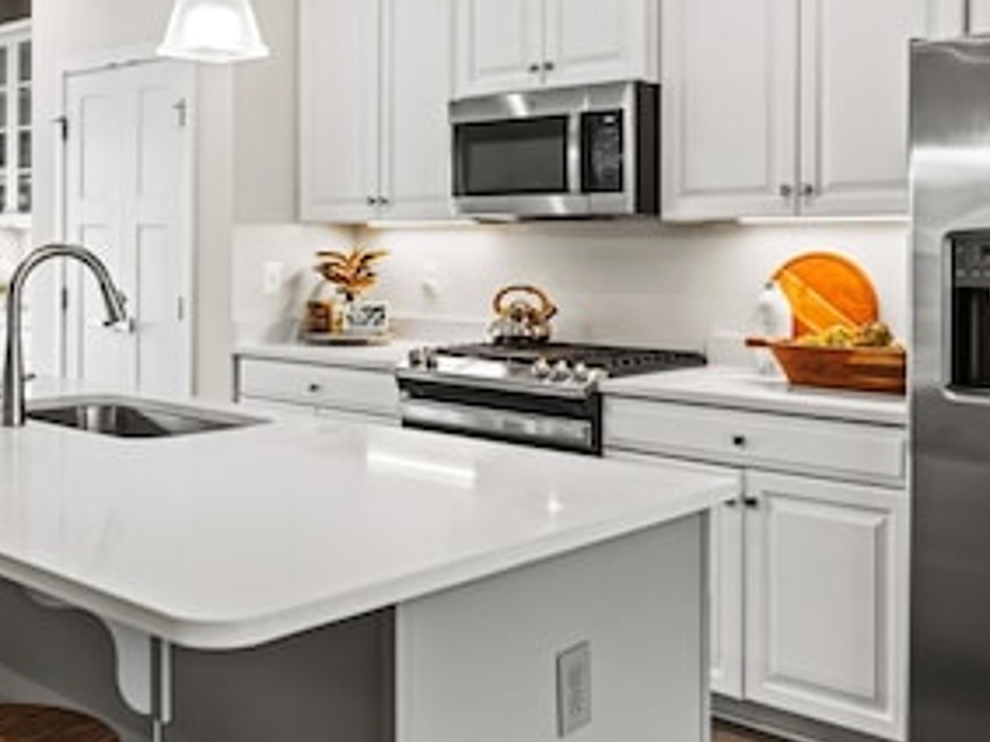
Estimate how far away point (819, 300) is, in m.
3.561
